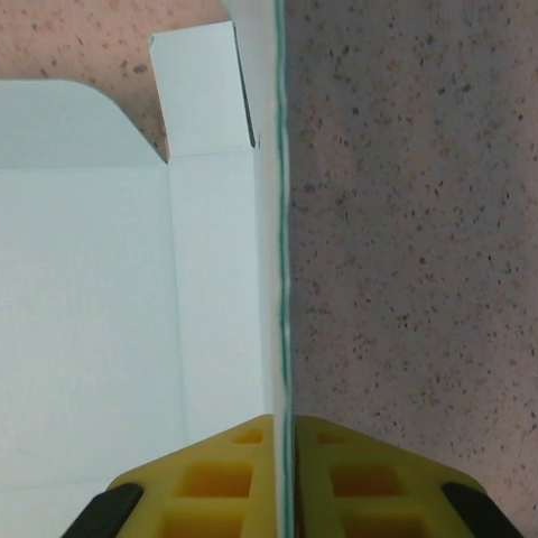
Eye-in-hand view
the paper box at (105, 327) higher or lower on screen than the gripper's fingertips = higher
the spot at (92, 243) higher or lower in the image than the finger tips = higher
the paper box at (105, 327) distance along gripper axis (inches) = 3.6
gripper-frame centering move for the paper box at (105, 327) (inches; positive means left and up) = (+3.1, -1.3)
